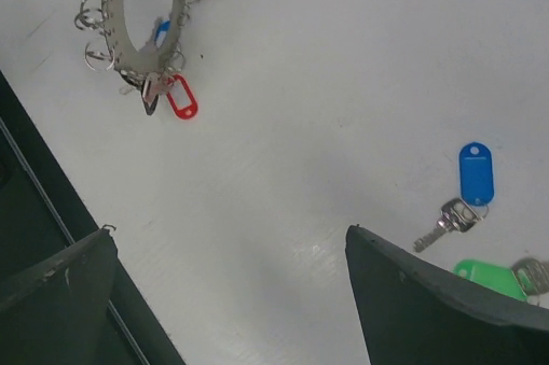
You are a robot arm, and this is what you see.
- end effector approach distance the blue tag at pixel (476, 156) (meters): 0.138
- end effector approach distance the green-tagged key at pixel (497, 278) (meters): 0.058
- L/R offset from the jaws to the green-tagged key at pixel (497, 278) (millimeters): right by 188
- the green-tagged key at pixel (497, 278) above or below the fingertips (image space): below
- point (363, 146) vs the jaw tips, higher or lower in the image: higher
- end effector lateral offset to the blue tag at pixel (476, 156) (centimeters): right by 18.3
